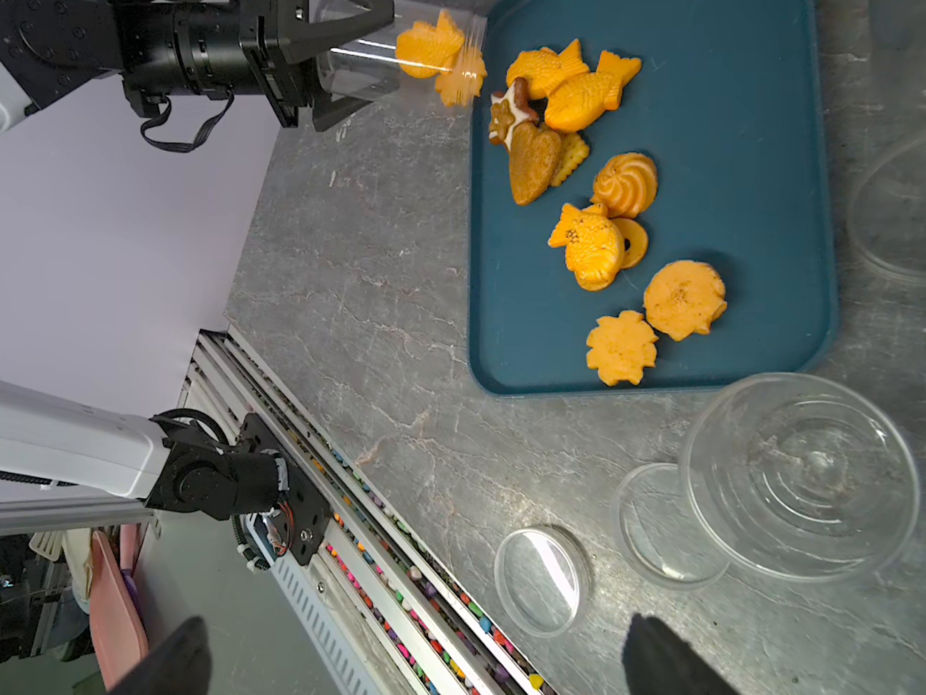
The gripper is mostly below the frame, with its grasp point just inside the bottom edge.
To get the tool pointing straight at the tipped jar at column 363, row 61, which way do I go and by how much? Move 1.6 in left and 4.7 in up.
How far ahead of the fingertips is the tipped jar at column 363, row 61, measured along the gripper's pointing direction? Approximately 12.7 in.
